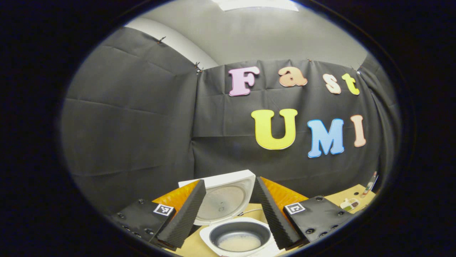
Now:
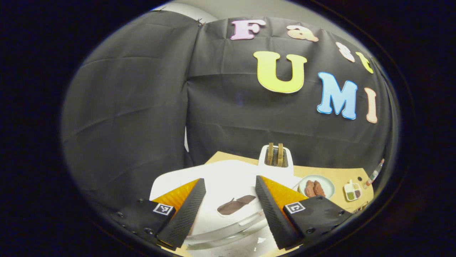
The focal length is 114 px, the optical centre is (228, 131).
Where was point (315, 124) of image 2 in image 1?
[308, 167]
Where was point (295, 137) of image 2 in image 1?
[291, 181]
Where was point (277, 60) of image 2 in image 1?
[271, 118]
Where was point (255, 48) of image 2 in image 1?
[251, 105]
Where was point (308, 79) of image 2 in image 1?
[299, 130]
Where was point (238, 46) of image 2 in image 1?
[236, 104]
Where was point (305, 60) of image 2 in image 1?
[295, 112]
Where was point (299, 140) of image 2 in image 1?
[296, 184]
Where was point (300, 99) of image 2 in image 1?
[293, 150]
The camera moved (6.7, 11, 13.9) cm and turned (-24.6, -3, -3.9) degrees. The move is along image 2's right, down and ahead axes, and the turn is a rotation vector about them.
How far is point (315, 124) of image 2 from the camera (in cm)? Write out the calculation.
In image 1: (308, 167)
Lens distortion: too large to triangulate
Depth by eye ≈ 57.4 cm
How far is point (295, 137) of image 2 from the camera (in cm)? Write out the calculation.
In image 1: (291, 181)
Lens distortion: too large to triangulate
Depth by eye ≈ 65.2 cm
